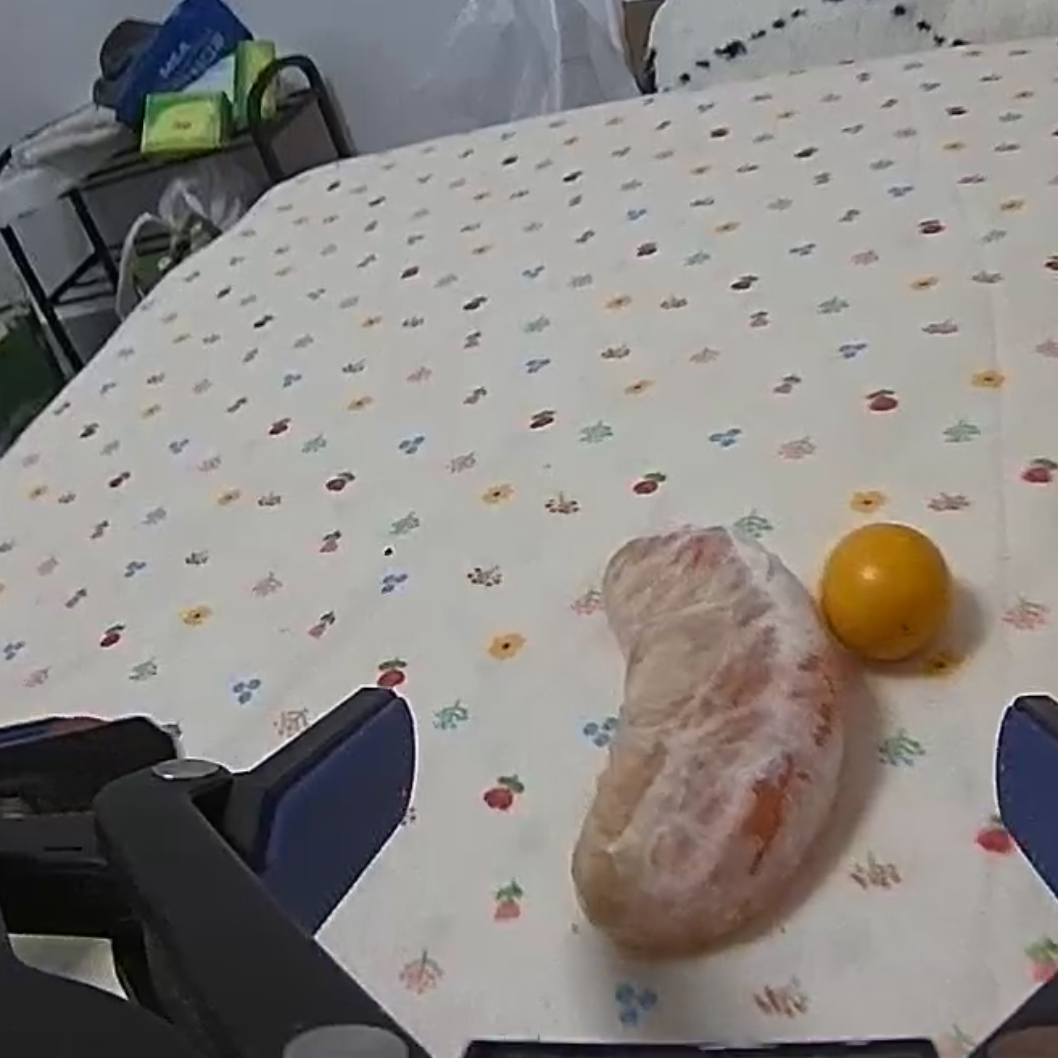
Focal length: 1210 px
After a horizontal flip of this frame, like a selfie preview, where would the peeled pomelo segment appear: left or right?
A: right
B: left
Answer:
B: left
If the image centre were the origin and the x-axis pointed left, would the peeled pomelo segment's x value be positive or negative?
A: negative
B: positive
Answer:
A: negative
